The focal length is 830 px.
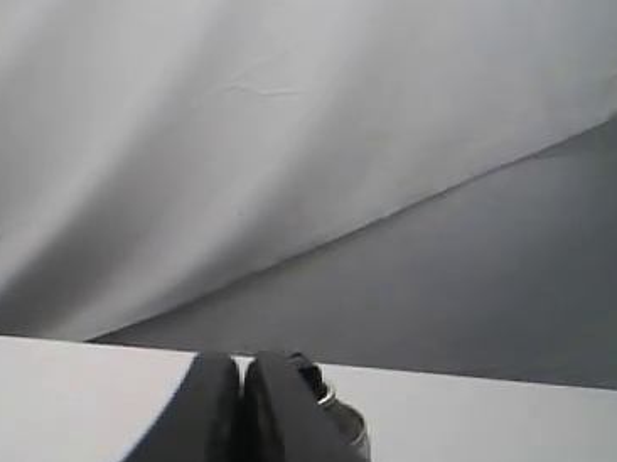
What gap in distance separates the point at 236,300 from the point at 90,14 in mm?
398

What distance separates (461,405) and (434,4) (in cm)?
45.8

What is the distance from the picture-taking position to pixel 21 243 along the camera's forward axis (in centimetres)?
107.6

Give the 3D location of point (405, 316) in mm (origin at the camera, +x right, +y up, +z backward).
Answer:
(117, -104, -1032)

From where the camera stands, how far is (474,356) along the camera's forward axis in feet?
3.387

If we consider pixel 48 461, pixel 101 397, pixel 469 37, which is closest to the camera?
pixel 48 461

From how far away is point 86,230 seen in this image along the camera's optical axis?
105.0 cm

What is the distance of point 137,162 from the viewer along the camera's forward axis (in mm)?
1013

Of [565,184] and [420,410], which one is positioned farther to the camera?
[565,184]

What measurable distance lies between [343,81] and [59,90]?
35.4 centimetres

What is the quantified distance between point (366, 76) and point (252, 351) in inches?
15.00

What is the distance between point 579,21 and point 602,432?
46.9 centimetres

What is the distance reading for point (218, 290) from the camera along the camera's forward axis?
1064mm

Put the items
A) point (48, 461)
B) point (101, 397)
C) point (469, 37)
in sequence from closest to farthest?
1. point (48, 461)
2. point (101, 397)
3. point (469, 37)

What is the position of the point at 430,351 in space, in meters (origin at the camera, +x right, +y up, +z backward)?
(0.148, -0.147, -1.038)

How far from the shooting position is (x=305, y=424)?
0.095m

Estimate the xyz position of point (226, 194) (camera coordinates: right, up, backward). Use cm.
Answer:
(-10.0, 4.4, -100.9)

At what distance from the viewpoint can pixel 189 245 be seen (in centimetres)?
103.3

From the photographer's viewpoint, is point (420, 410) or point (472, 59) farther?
point (472, 59)

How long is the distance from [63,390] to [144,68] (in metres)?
0.422

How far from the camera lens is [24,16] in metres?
0.997

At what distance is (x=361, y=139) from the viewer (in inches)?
38.48
